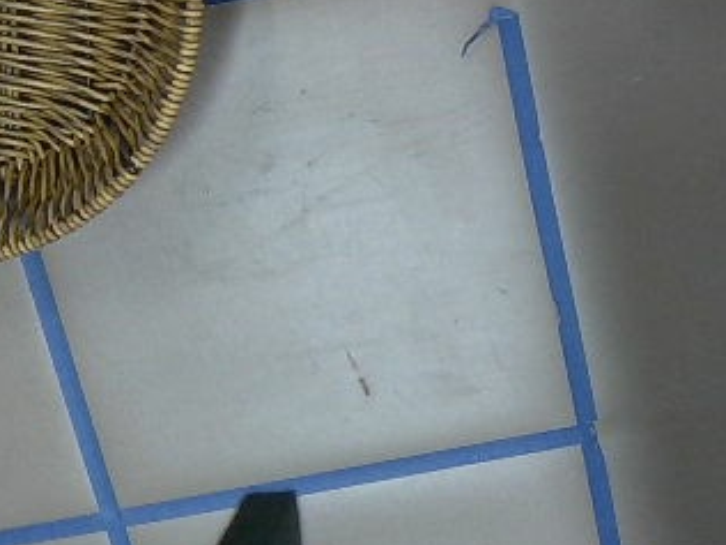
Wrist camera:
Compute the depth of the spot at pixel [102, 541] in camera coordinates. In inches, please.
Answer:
roughly 22.5 in
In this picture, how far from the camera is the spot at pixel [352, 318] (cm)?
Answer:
roughly 51.3 cm
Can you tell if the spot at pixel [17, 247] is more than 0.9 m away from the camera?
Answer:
no
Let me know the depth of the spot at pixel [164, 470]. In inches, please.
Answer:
roughly 21.8 in
